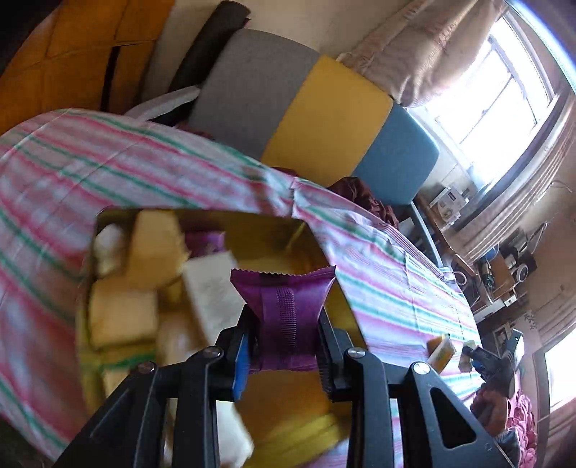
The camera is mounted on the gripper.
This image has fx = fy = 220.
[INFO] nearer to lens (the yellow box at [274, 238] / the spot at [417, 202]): yellow box at [274, 238]
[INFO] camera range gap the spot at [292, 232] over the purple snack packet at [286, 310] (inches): 9
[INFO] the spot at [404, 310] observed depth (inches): 16
